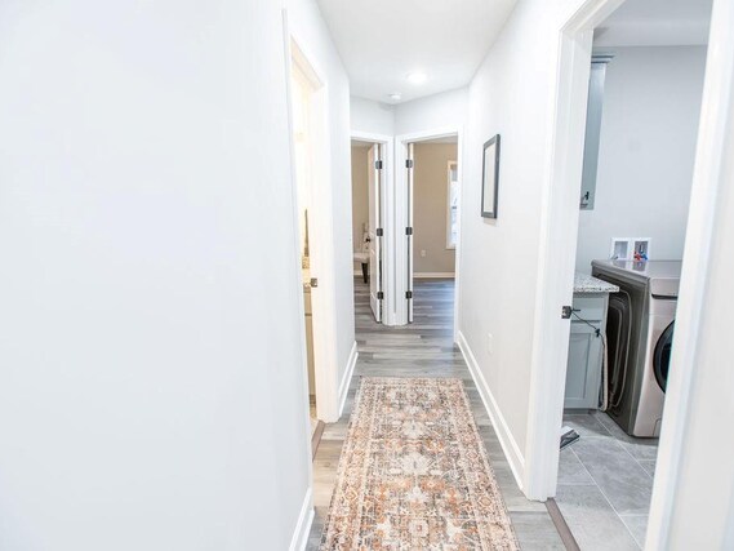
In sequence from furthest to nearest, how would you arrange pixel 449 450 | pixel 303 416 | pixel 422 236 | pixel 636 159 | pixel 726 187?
pixel 422 236 > pixel 636 159 > pixel 449 450 > pixel 303 416 > pixel 726 187

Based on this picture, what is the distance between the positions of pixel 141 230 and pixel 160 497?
1.55ft

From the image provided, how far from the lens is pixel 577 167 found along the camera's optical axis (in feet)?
5.12

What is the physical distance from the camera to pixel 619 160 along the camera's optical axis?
2631 millimetres

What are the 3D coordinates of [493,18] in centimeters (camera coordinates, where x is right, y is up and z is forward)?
(73, 147, 219)

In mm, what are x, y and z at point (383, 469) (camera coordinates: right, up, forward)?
(94, -1045, 2088)

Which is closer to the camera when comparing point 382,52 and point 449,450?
point 449,450

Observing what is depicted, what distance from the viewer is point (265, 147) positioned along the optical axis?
124 centimetres

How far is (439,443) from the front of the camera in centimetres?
230

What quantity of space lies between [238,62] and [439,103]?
3106 mm

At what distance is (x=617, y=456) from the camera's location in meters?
2.13

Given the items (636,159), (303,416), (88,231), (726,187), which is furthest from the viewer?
(636,159)

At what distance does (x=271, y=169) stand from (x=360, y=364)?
248 centimetres

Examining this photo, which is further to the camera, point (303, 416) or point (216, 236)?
point (303, 416)

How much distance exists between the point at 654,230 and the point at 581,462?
1712 mm

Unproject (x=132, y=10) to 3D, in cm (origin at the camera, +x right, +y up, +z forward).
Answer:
(-37, 41, 62)

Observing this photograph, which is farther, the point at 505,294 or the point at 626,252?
the point at 626,252

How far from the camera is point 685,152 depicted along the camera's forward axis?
257 cm

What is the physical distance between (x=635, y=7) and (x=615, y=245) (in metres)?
1.46

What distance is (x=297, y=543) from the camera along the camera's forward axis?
60.8 inches

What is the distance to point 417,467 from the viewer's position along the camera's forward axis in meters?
2.08

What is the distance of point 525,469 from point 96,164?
6.74 feet

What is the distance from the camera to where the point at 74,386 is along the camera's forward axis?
0.52 metres
